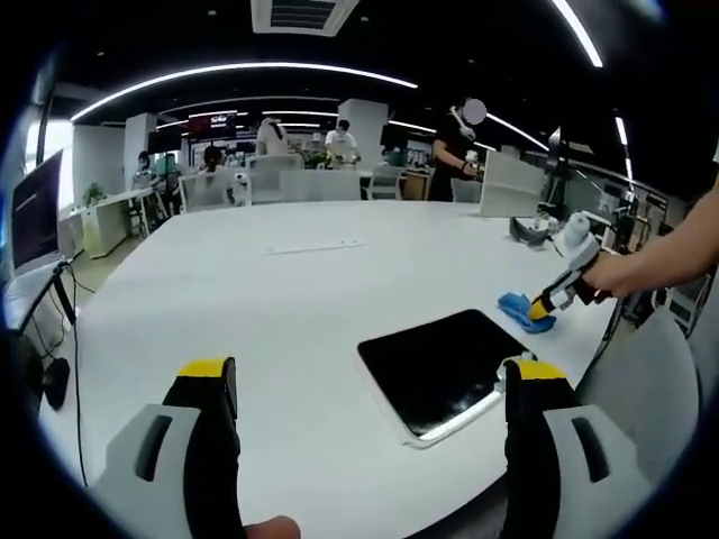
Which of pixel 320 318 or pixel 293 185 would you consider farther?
pixel 293 185

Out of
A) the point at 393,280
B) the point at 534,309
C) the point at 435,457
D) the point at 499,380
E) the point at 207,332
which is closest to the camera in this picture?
the point at 435,457

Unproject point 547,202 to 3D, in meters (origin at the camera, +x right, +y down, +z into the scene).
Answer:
(1.529, -0.543, 1.574)

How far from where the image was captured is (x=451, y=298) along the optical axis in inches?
17.45

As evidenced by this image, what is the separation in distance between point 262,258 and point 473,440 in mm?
569

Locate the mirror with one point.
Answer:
(442, 363)

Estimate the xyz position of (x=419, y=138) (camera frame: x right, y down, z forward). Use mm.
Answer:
(1214, -3088, 5119)

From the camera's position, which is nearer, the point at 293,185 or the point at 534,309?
the point at 534,309

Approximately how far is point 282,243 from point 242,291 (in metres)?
0.27

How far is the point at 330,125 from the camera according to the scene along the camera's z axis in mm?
5042

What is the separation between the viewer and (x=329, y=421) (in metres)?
0.21

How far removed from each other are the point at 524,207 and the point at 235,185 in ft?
7.79

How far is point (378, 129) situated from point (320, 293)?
5463mm

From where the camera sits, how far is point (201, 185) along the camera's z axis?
1.63 m

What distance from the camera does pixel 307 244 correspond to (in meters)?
0.66

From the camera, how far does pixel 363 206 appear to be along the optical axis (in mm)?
1215

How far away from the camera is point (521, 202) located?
4.244ft

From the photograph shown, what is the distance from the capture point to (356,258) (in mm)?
592
